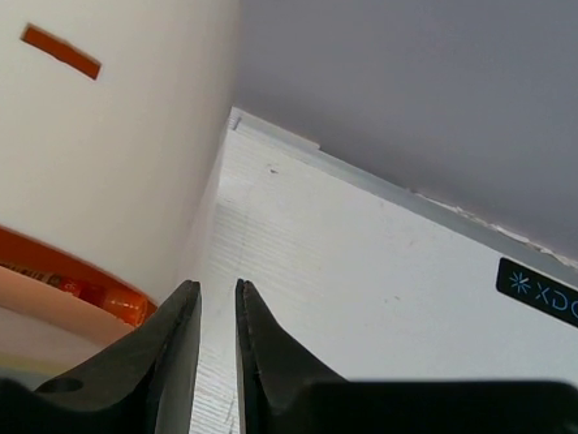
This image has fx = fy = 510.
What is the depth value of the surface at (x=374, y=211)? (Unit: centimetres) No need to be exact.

The surface at (x=374, y=211) sits about 44 cm away.

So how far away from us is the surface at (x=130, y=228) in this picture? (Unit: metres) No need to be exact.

About 0.14 m from the camera.

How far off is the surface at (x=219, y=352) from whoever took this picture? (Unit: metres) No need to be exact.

About 0.35 m from the camera.

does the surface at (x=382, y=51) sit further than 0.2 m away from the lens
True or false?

true

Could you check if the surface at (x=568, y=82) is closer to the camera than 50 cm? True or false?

true

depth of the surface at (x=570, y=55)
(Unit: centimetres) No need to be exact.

It's 33 cm away.

